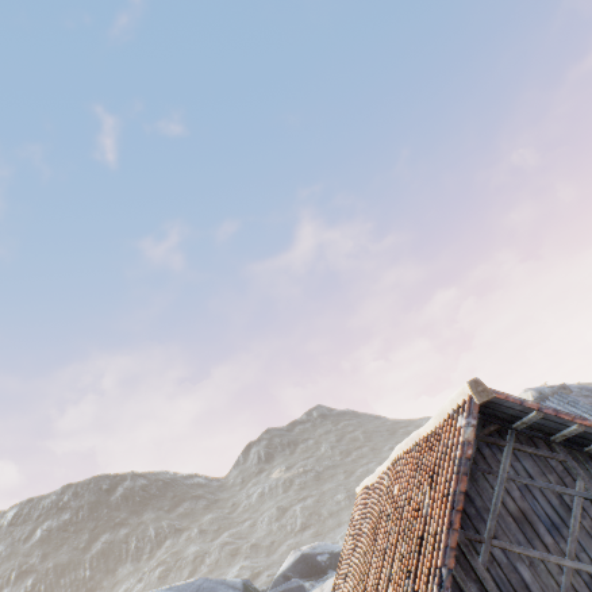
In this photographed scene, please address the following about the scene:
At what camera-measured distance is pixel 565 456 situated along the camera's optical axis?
6.03 meters

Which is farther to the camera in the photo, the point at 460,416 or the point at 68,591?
the point at 68,591

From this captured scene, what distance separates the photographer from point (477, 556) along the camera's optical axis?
523 centimetres

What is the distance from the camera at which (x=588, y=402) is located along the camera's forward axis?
22.1 m

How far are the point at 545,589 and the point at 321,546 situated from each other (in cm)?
2997

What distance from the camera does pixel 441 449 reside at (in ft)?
20.1

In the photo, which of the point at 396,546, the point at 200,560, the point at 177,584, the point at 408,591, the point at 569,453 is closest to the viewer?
the point at 408,591

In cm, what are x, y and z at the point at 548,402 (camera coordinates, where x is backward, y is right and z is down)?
(-1417, 799, 353)

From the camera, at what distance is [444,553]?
4660 mm

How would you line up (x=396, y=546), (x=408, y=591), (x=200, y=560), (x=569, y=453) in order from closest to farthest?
(x=408, y=591), (x=569, y=453), (x=396, y=546), (x=200, y=560)

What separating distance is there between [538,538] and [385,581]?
2.30 metres

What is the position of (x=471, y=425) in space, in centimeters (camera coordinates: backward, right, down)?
(-552, 220, 169)

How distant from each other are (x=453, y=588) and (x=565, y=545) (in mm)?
1588

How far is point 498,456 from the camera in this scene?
19.7 feet

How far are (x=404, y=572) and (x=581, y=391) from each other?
22.5 meters

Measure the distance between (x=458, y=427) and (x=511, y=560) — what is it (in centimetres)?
170

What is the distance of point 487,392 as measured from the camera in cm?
579

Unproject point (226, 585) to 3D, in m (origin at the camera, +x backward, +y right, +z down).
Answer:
(-22.45, -3.97, 16.54)

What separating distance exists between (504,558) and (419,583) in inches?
43.8

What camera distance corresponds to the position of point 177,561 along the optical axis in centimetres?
6671

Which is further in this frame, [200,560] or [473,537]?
[200,560]

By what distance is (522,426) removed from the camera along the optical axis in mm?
6064

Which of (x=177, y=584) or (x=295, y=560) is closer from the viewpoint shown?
(x=177, y=584)
